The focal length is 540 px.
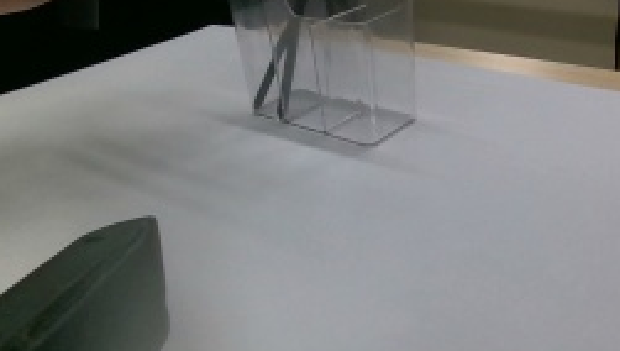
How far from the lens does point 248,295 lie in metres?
0.255

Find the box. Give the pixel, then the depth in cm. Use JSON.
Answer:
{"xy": [327, 53], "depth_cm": 35.2}

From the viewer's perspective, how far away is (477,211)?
28.4 cm

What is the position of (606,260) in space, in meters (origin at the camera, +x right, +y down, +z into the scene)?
(0.139, 0.040, 0.235)

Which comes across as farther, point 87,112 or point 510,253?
point 87,112

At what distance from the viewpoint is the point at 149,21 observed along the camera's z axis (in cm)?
108.2

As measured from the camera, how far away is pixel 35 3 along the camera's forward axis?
37.6cm

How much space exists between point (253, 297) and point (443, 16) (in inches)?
60.66

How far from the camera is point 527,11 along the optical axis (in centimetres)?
145.3

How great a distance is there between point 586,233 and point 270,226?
167mm

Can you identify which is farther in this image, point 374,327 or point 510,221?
point 510,221

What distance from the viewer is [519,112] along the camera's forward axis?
0.384m

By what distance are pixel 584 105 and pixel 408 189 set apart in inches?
6.74

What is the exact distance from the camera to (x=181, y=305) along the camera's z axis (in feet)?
0.840

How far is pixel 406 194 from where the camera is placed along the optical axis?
31.0 centimetres

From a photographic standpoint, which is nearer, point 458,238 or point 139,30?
point 458,238

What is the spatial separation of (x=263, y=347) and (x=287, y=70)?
0.218 m

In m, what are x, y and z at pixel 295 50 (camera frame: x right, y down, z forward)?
(-0.009, -0.084, 0.372)
